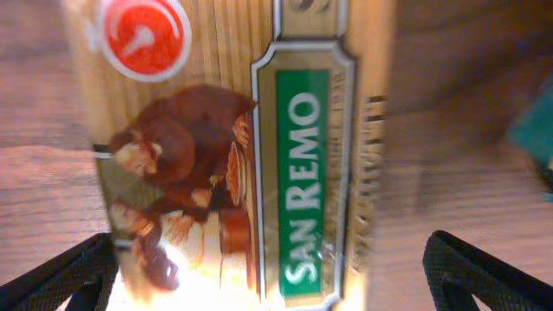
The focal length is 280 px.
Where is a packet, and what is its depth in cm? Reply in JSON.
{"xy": [233, 85], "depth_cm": 6.6}
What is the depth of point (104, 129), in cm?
7.0
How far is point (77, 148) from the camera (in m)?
0.106
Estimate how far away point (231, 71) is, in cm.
6.5
